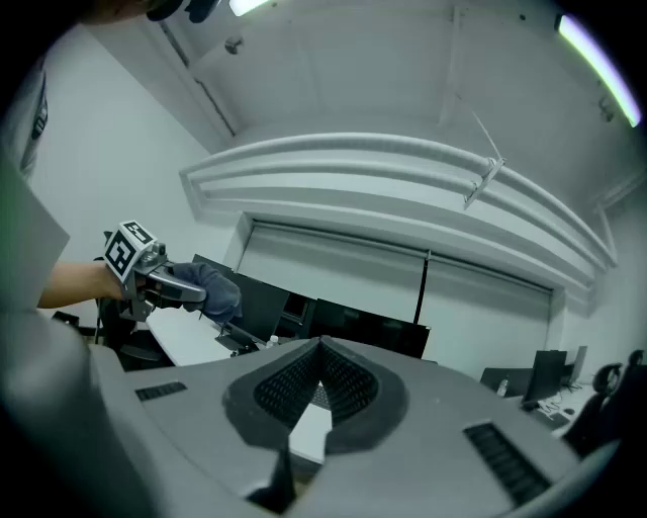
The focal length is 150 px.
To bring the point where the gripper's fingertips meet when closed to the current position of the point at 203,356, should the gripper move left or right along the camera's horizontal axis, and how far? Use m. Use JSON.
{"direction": "left", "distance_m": 0.577}

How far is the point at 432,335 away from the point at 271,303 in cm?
118.2

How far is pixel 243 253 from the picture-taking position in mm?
1542

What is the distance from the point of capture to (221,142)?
5.824 ft

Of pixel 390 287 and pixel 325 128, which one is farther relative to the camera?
pixel 325 128

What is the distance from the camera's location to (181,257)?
1.512 metres

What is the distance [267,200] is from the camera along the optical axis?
1425 millimetres

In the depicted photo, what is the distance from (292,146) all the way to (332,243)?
81.7 centimetres

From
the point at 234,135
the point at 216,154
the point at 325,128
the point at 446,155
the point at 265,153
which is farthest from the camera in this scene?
the point at 234,135

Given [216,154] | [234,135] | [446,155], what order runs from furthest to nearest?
[234,135] > [216,154] > [446,155]

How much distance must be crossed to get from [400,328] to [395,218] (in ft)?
2.632

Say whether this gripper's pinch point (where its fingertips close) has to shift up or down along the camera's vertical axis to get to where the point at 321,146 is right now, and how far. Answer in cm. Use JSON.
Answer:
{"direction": "up", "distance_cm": 70.4}

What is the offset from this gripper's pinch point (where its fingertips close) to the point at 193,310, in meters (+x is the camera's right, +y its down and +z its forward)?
(-0.219, 0.033, 0.107)

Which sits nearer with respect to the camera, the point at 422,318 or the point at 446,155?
the point at 446,155

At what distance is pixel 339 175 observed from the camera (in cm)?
115.0

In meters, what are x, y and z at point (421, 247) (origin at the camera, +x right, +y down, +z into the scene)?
(0.778, -0.109, 1.092)

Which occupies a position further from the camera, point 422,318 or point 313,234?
point 313,234

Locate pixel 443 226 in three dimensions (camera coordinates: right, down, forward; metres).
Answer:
(0.941, -0.274, 1.002)

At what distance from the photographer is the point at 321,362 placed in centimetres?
9.8

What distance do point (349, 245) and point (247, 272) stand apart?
1.048 m

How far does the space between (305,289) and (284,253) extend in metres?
0.411

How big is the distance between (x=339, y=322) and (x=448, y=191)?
1.207 meters

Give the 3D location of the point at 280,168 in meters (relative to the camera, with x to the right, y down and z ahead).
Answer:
(-0.317, -0.691, 1.015)

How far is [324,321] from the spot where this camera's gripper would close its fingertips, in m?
0.716

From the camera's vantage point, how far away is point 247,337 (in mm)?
832

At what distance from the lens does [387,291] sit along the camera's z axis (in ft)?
3.714

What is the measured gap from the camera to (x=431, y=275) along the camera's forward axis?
107.5 cm
